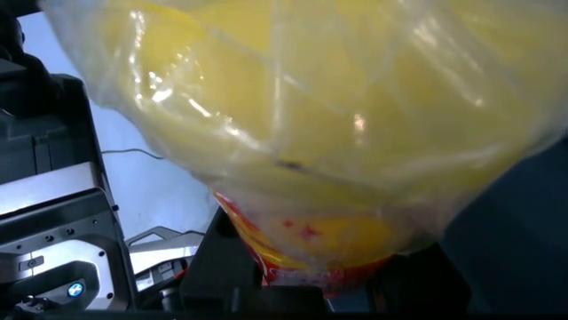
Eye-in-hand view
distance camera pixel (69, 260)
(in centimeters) 38.4 centimeters
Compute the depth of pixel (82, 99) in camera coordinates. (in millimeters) 507 millimeters
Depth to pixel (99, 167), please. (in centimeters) 45.0 centimeters
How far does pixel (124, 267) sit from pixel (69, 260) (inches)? 2.7 inches
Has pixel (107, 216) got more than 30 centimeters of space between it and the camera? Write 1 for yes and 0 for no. 1
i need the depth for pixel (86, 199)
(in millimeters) 430 millimeters
